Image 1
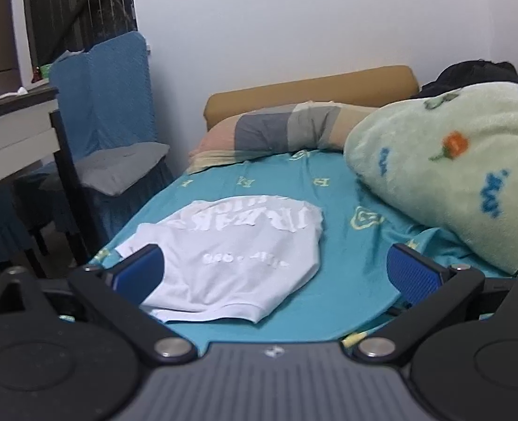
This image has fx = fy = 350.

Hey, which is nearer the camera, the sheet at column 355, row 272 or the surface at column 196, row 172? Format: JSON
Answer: {"answer": "sheet at column 355, row 272"}
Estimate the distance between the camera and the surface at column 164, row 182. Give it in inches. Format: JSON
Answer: {"answer_in": 56.5}
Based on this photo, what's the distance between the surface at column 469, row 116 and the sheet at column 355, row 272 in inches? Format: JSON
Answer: {"answer_in": 11.6}
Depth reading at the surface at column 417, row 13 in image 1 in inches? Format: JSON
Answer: {"answer_in": 44.4}
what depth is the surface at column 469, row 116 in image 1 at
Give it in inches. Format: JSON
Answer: {"answer_in": 17.8}
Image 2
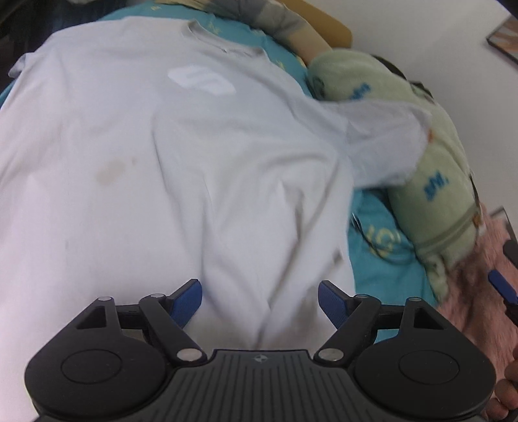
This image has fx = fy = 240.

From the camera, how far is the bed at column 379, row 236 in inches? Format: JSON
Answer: {"answer_in": 14.8}
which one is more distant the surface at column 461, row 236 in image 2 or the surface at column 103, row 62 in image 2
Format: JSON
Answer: {"answer": "surface at column 461, row 236 in image 2"}
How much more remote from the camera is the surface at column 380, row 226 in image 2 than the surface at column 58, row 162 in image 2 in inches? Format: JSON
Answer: {"answer_in": 9.4}
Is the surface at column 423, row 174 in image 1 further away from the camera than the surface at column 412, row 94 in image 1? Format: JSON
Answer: {"answer": false}
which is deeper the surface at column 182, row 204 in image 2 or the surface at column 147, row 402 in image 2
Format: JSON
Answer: {"answer": "surface at column 182, row 204 in image 2"}
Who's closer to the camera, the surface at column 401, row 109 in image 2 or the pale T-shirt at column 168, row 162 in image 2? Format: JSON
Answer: {"answer": "pale T-shirt at column 168, row 162 in image 2"}
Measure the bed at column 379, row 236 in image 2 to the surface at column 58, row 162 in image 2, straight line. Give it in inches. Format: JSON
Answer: {"answer_in": 17.5}
